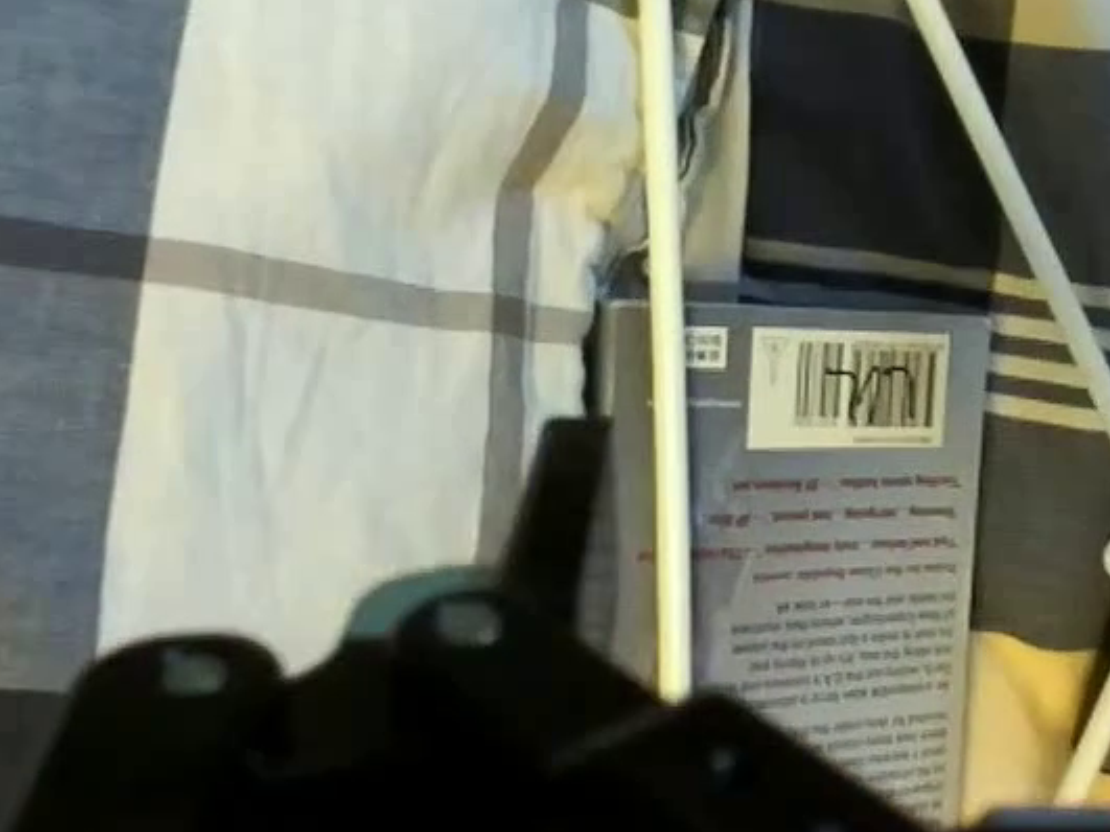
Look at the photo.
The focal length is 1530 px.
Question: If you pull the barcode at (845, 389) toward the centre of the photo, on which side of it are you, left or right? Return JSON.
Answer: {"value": "left"}

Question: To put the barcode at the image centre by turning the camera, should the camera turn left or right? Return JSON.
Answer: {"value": "right"}

